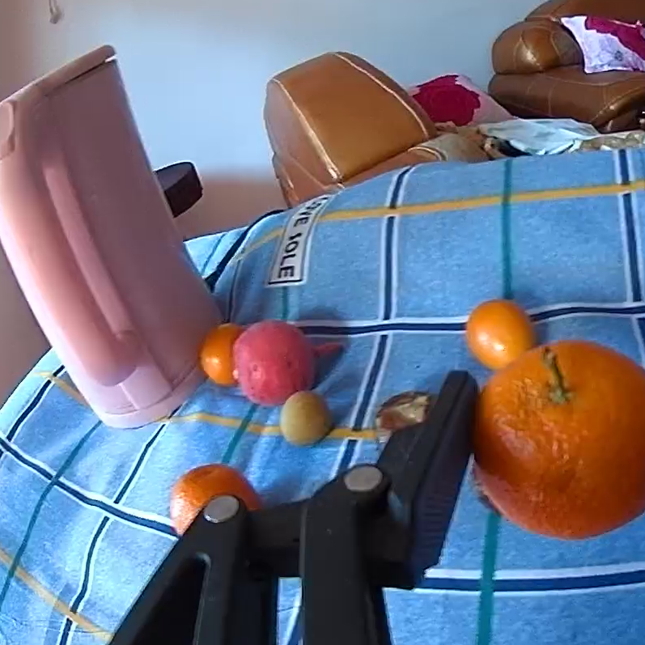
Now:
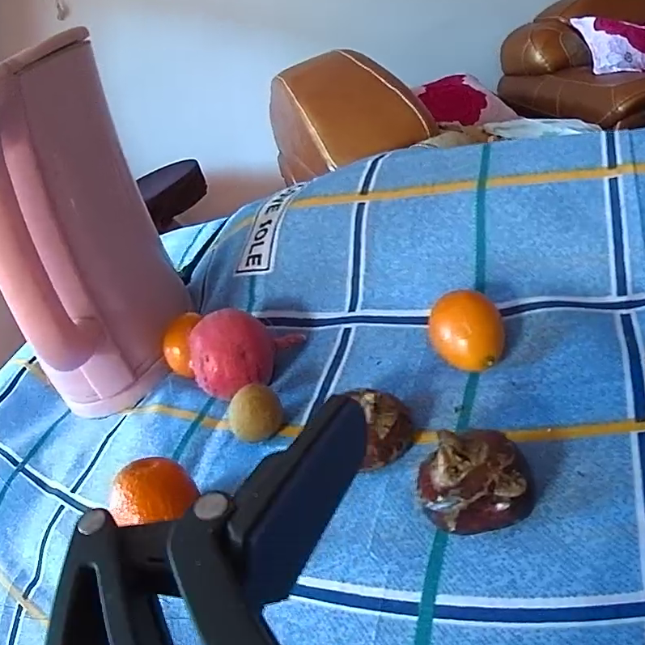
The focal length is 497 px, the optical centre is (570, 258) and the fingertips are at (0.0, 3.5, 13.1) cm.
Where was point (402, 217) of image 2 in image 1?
[431, 230]
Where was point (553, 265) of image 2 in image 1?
[574, 274]
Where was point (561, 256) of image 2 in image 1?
[581, 266]
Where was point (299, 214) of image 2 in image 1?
[330, 228]
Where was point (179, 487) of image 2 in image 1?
[241, 492]
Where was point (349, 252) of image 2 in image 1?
[381, 264]
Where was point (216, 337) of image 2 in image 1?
[263, 347]
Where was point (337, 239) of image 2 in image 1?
[369, 251]
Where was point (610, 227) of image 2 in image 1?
[625, 238]
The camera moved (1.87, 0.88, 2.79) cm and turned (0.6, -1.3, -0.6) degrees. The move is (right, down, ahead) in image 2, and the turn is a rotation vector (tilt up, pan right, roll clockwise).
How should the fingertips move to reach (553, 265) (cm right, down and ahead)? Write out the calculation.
In image 1: (574, 274)
Lens distortion: small
Without the rotation = (574, 274) rotated by (-0.6, 1.3, 0.6) degrees = (585, 279)
Disparity in x = 585 - 553 = 32 px
Pixels from centre = 585 - 570 = 15 px
Depth = (focal length * move right - pixels from centre * move ahead) / disparity = (497 * 1.87 - 15 * 2.79) / 32 = (929.39 - 41.85) / 32 = 887.54 / 32 = 27.7 cm
Right of the camera = (x - centre x) * depth / focal length = (553 - 570) * 27.7 / 497 = -0.9 cm
Down from the camera = (y - centre y) * depth / focal length = (265 - 258) * 27.7 / 497 = 0.4 cm
From the fingertips = (right, down, depth) - fingertips = (-0.9, 0.4, 27.7) - (0.0, 3.5, 13.1) = (-0.9, -3.1, 14.6) cm
Between the fingers? no
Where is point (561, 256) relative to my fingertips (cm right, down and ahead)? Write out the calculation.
In image 1: (581, 266)
Lens distortion: small
Without the rotation = (581, 266) rotated by (-0.6, 1.3, 0.6) degrees = (592, 271)
Disparity in x = 592 - 561 = 31 px
Pixels from centre = 592 - 570 = 22 px
Depth = (focal length * move right - pixels from centre * move ahead) / disparity = (497 * 1.87 - 22 * 2.79) / 31 = (929.39 - 61.38) / 31 = 868.01 / 31 = 28.0 cm
Right of the camera = (x - centre x) * depth / focal length = (561 - 570) * 28.0 / 497 = -0.5 cm
Down from the camera = (y - centre y) * depth / focal length = (256 - 258) * 28.0 / 497 = -0.1 cm
From the fingertips = (right, down, depth) - fingertips = (-0.5, -0.1, 28.0) - (0.0, 3.5, 13.1) = (-0.5, -3.6, 14.9) cm
Between the fingers? no
